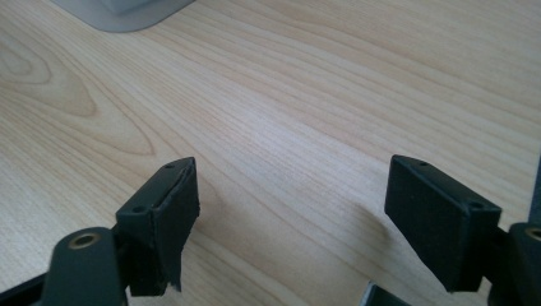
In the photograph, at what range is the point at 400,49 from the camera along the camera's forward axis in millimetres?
164

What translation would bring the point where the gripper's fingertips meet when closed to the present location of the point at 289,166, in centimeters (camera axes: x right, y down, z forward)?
(0.0, -0.1, 1.0)

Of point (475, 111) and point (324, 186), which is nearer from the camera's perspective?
point (324, 186)

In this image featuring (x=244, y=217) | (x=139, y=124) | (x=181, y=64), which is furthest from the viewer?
(x=181, y=64)

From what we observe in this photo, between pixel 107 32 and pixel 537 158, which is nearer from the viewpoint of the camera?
pixel 537 158

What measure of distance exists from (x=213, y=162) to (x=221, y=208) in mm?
22

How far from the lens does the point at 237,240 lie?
10.4 centimetres

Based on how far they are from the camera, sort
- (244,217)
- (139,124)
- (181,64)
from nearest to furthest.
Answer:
(244,217), (139,124), (181,64)

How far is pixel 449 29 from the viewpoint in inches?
6.84

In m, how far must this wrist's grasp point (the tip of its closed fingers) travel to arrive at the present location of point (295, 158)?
0.013

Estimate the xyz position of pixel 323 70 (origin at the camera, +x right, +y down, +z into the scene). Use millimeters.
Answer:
(29, -45, 153)

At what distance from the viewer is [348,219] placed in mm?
111

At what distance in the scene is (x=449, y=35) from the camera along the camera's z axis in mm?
171

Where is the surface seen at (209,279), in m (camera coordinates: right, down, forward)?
(-0.021, 0.045, 0.097)

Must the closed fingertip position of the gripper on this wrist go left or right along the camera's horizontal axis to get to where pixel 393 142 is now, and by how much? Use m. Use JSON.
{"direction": "right", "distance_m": 0.049}

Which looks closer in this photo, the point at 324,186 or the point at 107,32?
the point at 324,186

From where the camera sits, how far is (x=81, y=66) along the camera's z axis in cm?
15.1

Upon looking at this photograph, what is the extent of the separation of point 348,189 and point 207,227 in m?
0.060

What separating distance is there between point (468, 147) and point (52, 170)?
18.6cm

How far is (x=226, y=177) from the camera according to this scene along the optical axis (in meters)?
0.120

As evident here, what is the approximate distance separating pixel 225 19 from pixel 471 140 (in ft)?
0.505

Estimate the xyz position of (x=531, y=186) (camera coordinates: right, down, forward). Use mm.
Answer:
(112, 15, 118)

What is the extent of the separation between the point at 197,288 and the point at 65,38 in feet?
0.538

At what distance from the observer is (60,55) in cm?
15.5

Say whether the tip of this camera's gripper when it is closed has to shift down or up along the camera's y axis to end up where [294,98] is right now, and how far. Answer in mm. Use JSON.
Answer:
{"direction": "up", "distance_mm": 34}

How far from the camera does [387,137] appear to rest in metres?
0.132
